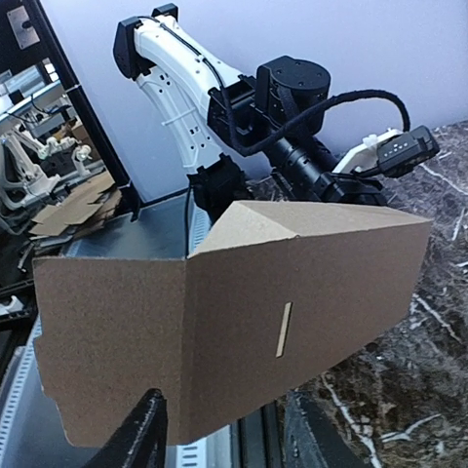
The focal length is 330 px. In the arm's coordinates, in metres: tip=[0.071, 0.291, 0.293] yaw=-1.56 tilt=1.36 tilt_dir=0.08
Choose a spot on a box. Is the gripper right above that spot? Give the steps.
Box: pixel (290, 285)
Spot straight below the gripper: below the image
Offset right in the image ≈ 0.024 m
Offset up in the image ≈ 0.061 m
Image right, in the arm's axes = (cos(yaw), sin(yaw)) = (cos(-1.56), sin(-1.56)) = (0.011, -1.000)
Image up, in the arm's axes = (-sin(yaw), cos(yaw)) = (1.000, 0.011)
Move = offset right * image right + offset up * image up = 0.024 * (0.011, -1.000) + 0.061 * (1.000, 0.011) = (0.061, -0.023) m
New position = tip + move = (0.071, 0.291) + (0.061, -0.023) = (0.132, 0.268) m
Length of the move = sqrt(0.061^2 + (-0.023)^2) = 0.065 m
Lined up (within 0.02 m)? 0.065 >= 0.02, so no
